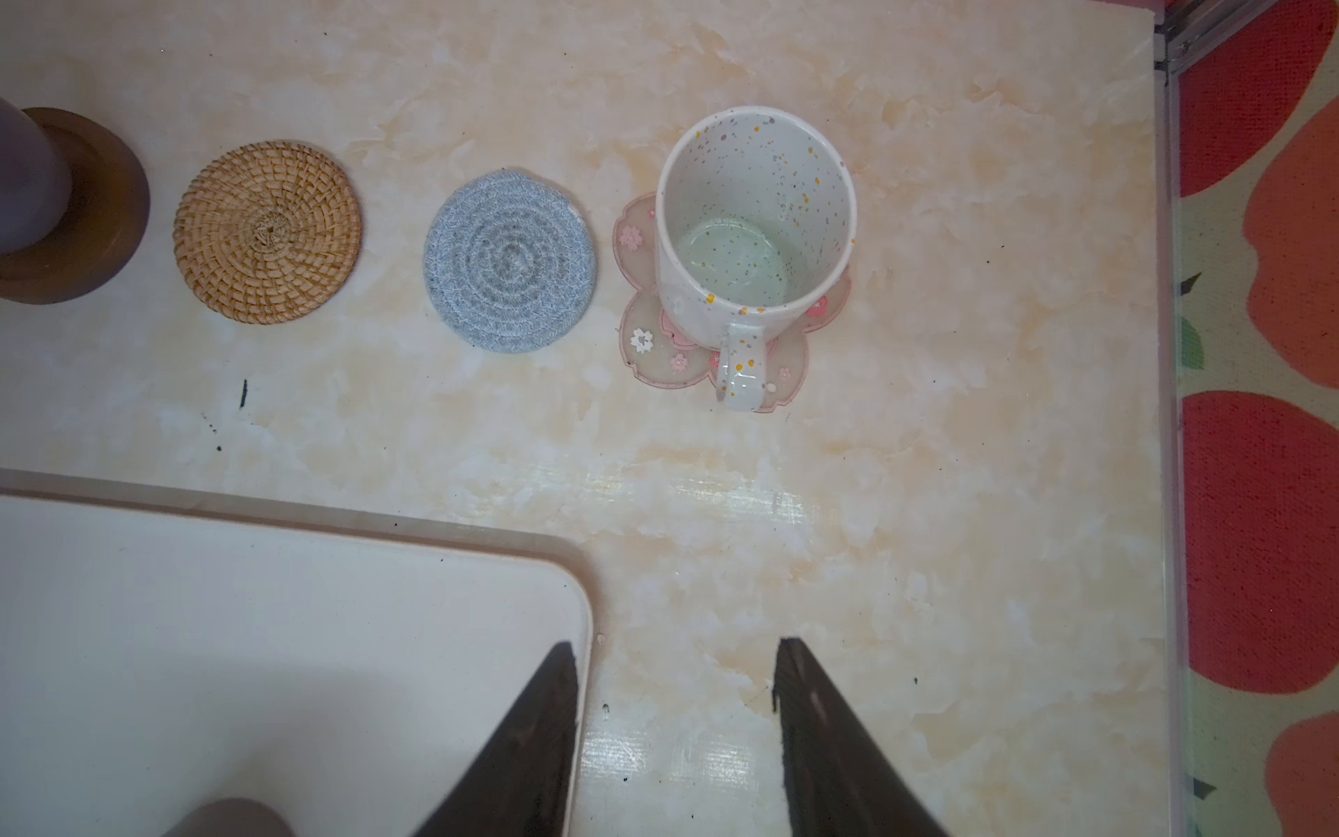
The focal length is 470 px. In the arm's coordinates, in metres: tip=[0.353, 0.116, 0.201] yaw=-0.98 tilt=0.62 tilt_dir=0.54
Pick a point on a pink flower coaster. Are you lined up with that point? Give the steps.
Pink flower coaster: pixel (667, 361)
Going straight down, the gripper lands at: (657, 541)
Error right in the image ≈ 0.005 m
Error up in the image ≈ 0.103 m
Image right, in the arm's axes = (cos(yaw), sin(yaw)) = (cos(-0.98), sin(-0.98)) = (0.557, -0.830)
Image up, in the arm's axes = (-sin(yaw), cos(yaw)) = (0.830, 0.557)
Move = error right * image right + error up * image up = 0.005 * (0.557, -0.830) + 0.103 * (0.830, 0.557) = (0.088, 0.053) m
Target = tip + move = (0.353, 0.116) + (0.088, 0.053) = (0.441, 0.169) m
Length of the move = sqrt(0.088^2 + 0.053^2) = 0.103 m
Lined up (within 0.02 m)? 0.103 >= 0.02, so no
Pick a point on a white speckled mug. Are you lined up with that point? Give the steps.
White speckled mug: pixel (755, 196)
Going straight down, the gripper lands at: (657, 541)
Error right in the image ≈ 0.053 m
Error up in the image ≈ 0.183 m
Image right, in the arm's axes = (cos(yaw), sin(yaw)) = (cos(-0.98), sin(-0.98)) = (0.557, -0.830)
Image up, in the arm's axes = (-sin(yaw), cos(yaw)) = (0.830, 0.557)
Move = error right * image right + error up * image up = 0.053 * (0.557, -0.830) + 0.183 * (0.830, 0.557) = (0.181, 0.058) m
Target = tip + move = (0.353, 0.116) + (0.181, 0.058) = (0.534, 0.174) m
Length of the move = sqrt(0.181^2 + 0.058^2) = 0.190 m
Lined up (within 0.02 m)? 0.190 >= 0.02, so no
